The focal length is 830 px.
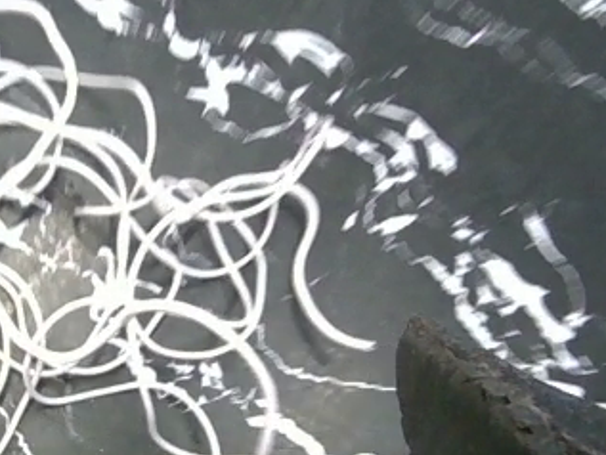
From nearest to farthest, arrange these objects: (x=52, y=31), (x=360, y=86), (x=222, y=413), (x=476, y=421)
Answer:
(x=476, y=421) → (x=222, y=413) → (x=52, y=31) → (x=360, y=86)

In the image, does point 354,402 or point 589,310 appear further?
point 589,310

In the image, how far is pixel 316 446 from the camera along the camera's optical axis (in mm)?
254

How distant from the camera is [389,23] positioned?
1.038ft

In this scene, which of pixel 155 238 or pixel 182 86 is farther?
pixel 182 86

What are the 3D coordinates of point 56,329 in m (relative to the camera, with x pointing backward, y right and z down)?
(-0.239, -0.074, 0.030)

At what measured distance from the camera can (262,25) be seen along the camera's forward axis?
29.8 centimetres

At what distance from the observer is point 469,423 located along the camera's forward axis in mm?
118

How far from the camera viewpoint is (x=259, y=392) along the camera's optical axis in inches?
9.98

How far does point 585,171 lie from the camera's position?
324mm

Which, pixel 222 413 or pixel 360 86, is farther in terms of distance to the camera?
pixel 360 86

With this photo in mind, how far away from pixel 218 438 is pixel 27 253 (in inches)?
3.16

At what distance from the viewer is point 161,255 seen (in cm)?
25.7

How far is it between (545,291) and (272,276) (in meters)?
0.099

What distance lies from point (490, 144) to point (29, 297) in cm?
17.4

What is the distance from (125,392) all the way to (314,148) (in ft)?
0.348

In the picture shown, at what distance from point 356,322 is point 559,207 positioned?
9.3 cm

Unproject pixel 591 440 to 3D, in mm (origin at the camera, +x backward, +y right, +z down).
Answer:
(-95, 31, 23)

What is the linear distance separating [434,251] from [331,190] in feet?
0.135

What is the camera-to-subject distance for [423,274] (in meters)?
0.287

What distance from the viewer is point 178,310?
25.4 centimetres

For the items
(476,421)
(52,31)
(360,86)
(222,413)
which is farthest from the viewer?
(360,86)

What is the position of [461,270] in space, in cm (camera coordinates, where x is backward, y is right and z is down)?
(-29.2, 5.3, 1.5)
